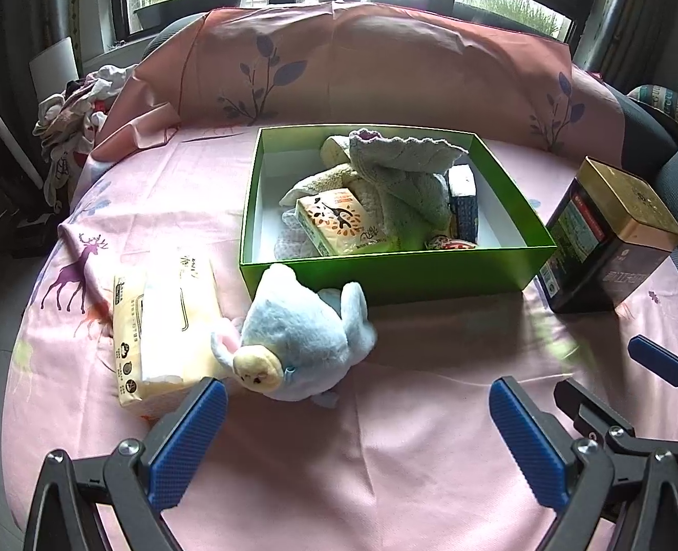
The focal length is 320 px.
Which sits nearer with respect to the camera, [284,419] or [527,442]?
[527,442]

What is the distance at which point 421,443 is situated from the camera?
197mm

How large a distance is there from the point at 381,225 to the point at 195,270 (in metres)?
0.159

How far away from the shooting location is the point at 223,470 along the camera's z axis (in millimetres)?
178

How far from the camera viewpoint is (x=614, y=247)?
0.627ft

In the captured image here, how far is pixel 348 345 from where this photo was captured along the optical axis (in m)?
0.174

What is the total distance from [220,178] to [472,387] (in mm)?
366

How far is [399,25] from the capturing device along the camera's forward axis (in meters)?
0.429

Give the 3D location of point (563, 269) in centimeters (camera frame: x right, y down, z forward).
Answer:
(22.6, -0.9, 26.0)

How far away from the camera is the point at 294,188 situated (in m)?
0.299

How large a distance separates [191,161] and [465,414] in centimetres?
44.7

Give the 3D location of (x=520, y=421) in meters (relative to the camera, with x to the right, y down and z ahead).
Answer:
(0.057, 0.046, 0.079)

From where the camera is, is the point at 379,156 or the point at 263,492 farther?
the point at 379,156

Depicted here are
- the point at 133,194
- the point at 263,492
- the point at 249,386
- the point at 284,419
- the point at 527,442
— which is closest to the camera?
the point at 527,442

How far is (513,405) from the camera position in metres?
0.085

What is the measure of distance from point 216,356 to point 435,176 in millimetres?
238

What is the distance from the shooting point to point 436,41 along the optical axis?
43.5 centimetres

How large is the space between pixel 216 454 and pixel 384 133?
36.1 centimetres

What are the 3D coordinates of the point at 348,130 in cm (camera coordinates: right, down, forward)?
(0.9, -16.7, 33.4)

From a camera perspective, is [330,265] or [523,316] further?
[523,316]

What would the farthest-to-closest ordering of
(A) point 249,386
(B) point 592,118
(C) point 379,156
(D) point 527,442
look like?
(B) point 592,118 > (C) point 379,156 > (A) point 249,386 > (D) point 527,442

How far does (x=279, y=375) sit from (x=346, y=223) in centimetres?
14.1

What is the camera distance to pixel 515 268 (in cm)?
25.0
